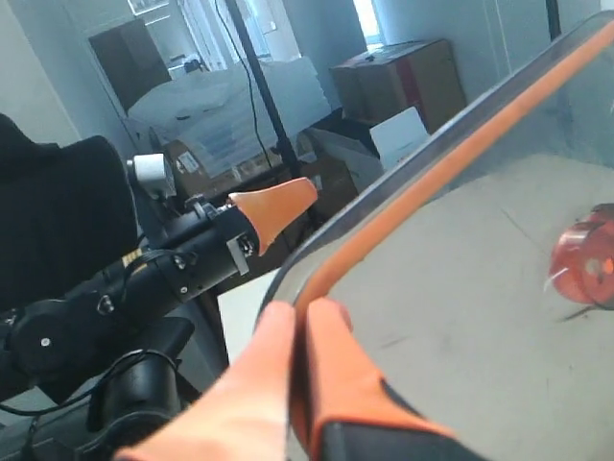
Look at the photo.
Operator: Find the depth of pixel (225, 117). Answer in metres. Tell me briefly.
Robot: The depth is 2.01 metres.
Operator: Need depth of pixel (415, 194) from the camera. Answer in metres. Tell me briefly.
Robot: Roughly 0.13 metres from the viewpoint.
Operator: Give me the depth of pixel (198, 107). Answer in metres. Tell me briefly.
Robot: The camera is 2.02 metres from pixel (198, 107).
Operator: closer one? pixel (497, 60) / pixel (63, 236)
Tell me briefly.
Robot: Closer: pixel (63, 236)
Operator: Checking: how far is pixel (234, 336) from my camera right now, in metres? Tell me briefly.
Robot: 0.74 metres from the camera.
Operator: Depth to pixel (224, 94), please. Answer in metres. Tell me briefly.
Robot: I'd say 2.01 metres.
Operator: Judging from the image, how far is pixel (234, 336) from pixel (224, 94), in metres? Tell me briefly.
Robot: Straight line: 1.46 metres.
